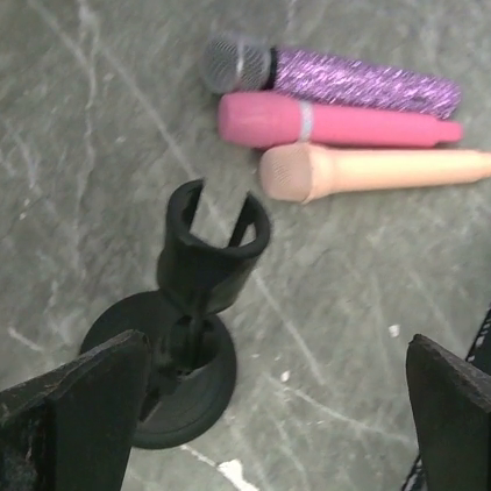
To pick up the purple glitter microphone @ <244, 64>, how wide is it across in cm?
4.2

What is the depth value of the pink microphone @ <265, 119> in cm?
39.3

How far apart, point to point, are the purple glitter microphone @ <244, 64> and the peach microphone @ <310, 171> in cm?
9.8

